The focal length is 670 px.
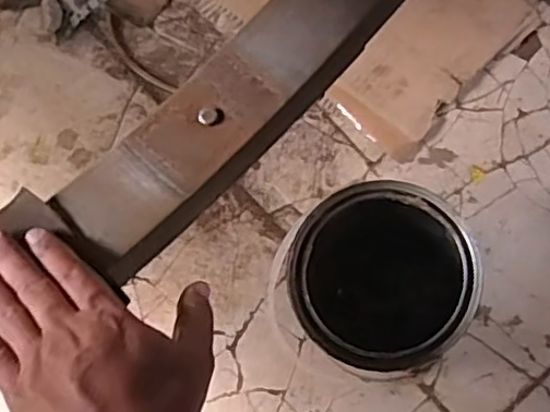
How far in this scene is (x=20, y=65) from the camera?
0.79 meters

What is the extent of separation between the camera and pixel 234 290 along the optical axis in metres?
0.70

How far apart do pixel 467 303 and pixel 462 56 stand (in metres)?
0.34

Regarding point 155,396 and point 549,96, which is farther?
point 549,96

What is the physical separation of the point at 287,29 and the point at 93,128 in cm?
35.5

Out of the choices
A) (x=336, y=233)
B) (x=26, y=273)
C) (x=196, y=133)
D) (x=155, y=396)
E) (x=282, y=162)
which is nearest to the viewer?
(x=155, y=396)

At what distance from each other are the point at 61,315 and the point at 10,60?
0.49 m

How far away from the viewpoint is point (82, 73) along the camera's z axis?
78.1 centimetres

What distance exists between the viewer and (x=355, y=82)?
0.73 meters

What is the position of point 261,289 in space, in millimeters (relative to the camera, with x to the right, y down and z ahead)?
(-13, 86, 695)

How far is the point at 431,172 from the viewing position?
0.70m

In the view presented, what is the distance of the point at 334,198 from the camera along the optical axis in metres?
0.55

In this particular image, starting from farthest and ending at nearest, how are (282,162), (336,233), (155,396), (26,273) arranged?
1. (282,162)
2. (336,233)
3. (26,273)
4. (155,396)

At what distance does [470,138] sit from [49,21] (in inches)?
19.06

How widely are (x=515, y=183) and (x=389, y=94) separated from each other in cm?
16.5

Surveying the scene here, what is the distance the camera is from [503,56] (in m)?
0.73

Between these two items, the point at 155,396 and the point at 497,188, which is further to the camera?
the point at 497,188

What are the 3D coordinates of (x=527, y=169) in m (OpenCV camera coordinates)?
(0.265, -0.039, 0.686)

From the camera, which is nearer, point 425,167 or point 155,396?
point 155,396

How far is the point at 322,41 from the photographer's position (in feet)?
1.55

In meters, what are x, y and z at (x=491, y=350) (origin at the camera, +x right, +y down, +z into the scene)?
(0.210, 0.141, 0.634)

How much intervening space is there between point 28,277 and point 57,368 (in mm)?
61

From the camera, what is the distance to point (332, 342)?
513mm
